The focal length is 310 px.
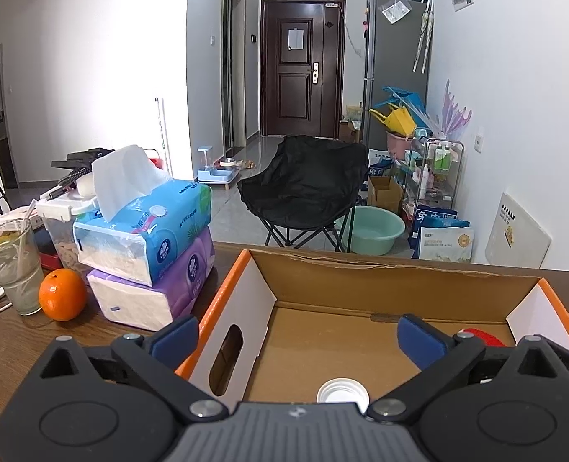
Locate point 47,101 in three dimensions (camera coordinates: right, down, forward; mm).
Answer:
(-2578, -1410, 2437)

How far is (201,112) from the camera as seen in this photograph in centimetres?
263.9

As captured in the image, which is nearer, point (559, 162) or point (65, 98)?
point (559, 162)

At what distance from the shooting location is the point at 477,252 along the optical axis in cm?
136.9

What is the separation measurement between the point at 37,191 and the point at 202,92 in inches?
91.85

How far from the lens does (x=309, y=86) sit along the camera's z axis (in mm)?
4071

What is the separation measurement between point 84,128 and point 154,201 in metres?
3.068

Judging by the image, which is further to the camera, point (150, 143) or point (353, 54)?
point (353, 54)

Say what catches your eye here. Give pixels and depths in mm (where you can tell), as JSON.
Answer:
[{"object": "open cardboard box", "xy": [384, 279], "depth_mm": 295}, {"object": "white bottle cap", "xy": [342, 391], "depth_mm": 222}, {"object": "straw", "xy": [21, 245]}]

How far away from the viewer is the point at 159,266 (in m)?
0.270

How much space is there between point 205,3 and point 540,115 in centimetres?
272.5

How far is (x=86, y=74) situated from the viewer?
2.253 meters

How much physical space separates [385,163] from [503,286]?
2329 millimetres

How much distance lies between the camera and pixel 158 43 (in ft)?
6.804

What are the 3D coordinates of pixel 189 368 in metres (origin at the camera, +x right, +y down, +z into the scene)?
(-0.063, 0.089, 0.184)

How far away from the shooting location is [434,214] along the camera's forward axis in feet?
5.555

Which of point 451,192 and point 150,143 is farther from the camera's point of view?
point 150,143

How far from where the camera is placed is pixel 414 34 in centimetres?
214.3
